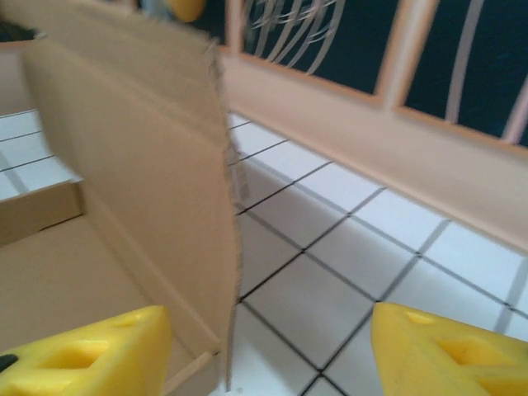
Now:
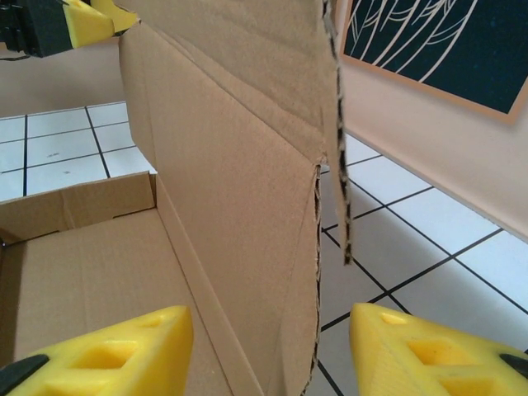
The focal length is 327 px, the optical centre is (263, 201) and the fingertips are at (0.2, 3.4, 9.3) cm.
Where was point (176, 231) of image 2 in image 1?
[111, 230]
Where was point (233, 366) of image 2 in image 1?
[187, 329]
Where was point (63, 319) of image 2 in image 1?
[11, 330]
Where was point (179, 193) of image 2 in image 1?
[112, 194]
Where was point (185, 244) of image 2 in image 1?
[123, 239]
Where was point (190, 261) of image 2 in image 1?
[132, 253]
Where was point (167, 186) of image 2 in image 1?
[95, 190]
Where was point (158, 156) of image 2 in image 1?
[82, 163]
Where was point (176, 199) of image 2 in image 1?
[108, 200]
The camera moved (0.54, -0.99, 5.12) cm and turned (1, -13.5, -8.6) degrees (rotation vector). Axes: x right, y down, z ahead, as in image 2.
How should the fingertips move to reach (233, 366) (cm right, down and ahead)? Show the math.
Same point in image 1: (187, 329)
Lens distortion: small
Without the rotation = (187, 329) rotated by (-1, 13.5, 8.6) degrees = (247, 325)
Parallax in y = 325 - 366 = -41 px
Pixels from centre = 325 - 201 = 124 px
Depth = (focal length * move down - pixels from centre * move ahead) / parallax = (327 * (-0.99) - 124 * 5.12) / (-41) = (-323.73 - 634.88) / (-41) = -958.61 / (-41) = 23.4 cm
Right of the camera = (x - centre x) * depth / focal length = (233 - 263) * 23.4 / 327 = -2.1 cm
Down from the camera = (y - centre y) * depth / focal length = (366 - 201) * 23.4 / 327 = 11.8 cm
From the fingertips = (right, down, depth) - fingertips = (-2.1, 11.8, 23.4) - (0.2, 3.4, 9.3) = (-2.3, 8.4, 14.1) cm
Is that point where the fingertips would close? no
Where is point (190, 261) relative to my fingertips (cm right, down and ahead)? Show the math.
Same point in image 1: (132, 253)
Lens distortion: small
Without the rotation = (132, 253) rotated by (-1, 13.5, 8.6) degrees = (208, 242)
Parallax in y = 242 - 261 = -19 px
Pixels from centre = 242 - 201 = 41 px
Depth = (focal length * move down - pixels from centre * move ahead) / parallax = (327 * (-0.99) - 41 * 5.12) / (-19) = (-323.73 - 209.92) / (-19) = -533.65 / (-19) = 28.1 cm
Right of the camera = (x - centre x) * depth / focal length = (190 - 263) * 28.1 / 327 = -6.3 cm
Down from the camera = (y - centre y) * depth / focal length = (261 - 201) * 28.1 / 327 = 5.2 cm
From the fingertips = (right, down, depth) - fingertips = (-6.3, 5.2, 28.1) - (0.2, 3.4, 9.3) = (-6.5, 1.8, 18.8) cm
Is that point where the fingertips would close? no
